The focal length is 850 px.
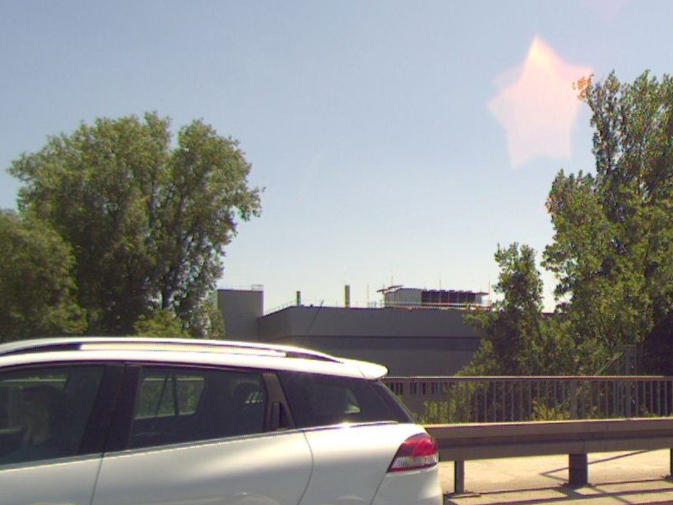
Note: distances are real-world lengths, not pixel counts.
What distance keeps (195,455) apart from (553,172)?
73377 millimetres

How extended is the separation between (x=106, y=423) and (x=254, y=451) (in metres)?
0.71

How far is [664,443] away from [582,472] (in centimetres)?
108

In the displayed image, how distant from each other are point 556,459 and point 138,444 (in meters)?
6.56

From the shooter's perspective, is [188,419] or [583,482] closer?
[188,419]

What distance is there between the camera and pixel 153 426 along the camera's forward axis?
13.6ft

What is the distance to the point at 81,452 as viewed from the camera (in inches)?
159

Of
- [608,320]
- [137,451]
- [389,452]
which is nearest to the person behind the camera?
[137,451]

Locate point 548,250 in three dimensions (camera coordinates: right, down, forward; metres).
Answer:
(10.76, -0.19, 42.30)

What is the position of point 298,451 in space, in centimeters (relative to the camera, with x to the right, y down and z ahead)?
(-18, 92, 413)

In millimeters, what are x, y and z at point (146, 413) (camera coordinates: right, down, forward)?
(-886, 750, 4286)

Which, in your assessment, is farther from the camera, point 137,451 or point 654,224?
point 654,224

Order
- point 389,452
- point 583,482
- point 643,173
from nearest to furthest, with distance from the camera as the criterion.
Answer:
point 389,452 < point 583,482 < point 643,173

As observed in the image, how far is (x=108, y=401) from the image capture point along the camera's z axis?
14.0ft

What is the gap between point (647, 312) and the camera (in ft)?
144

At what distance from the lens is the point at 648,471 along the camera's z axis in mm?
8334

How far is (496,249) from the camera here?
45.0 m

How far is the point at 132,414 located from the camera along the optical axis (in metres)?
4.33

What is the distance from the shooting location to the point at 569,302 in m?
41.2

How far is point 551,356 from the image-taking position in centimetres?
4162

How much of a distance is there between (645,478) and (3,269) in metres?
80.5

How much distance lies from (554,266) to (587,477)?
36007mm

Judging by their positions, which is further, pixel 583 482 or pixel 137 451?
pixel 583 482
